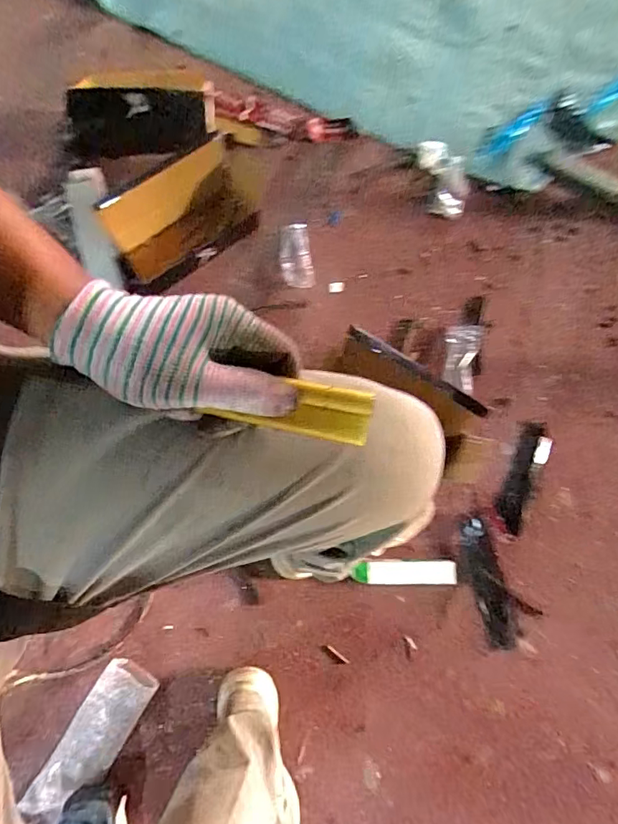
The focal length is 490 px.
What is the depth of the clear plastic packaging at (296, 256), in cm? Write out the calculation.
Endpoints: (290, 224), (300, 288)
Physical size ≈ 12.6 cm
Size in pixels = √((300 - 290)² + (288 - 224)²) = 65 px
Distance = focal length · physical size / size in pixels = 490 · 12.6 / 65 = 95.0 cm
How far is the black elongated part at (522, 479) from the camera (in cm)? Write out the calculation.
Endpoints: (545, 424), (504, 531)
Physical size ≈ 20.4 cm
Size in pixels = √((545 - 504)² + (531 - 424)²) = 115 px
Distance = focal length · physical size / size in pixels = 490 · 20.4 / 115 = 86.9 cm
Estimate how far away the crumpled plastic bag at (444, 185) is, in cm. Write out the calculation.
Endpoints: (435, 140), (453, 219)
Physical size ≈ 16.3 cm
Size in pixels = √((453 - 435)² + (219 - 140)²) = 81 px
Distance = focal length · physical size / size in pixels = 490 · 16.3 / 81 = 98.6 cm
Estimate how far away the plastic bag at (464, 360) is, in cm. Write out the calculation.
Endpoints: (475, 325), (465, 394)
Physical size ≈ 12.9 cm
Size in pixels = √((475 - 465)² + (394 - 325)²) = 70 px
Distance = focal length · physical size / size in pixels = 490 · 12.9 / 70 = 90.3 cm
